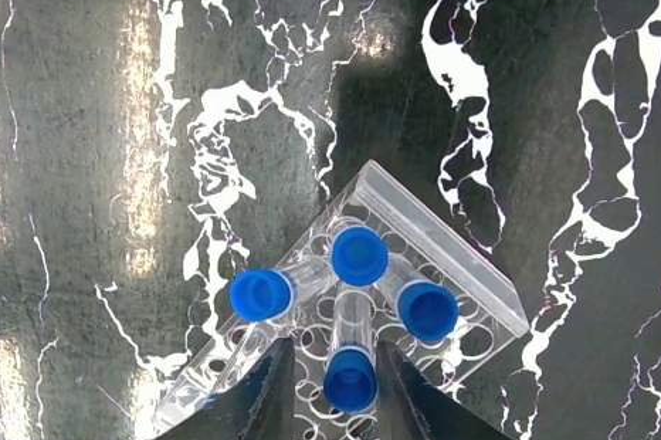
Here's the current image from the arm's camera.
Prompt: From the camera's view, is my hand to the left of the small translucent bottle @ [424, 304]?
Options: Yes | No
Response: Yes

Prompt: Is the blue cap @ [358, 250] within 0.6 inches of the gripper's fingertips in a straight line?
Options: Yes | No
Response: No

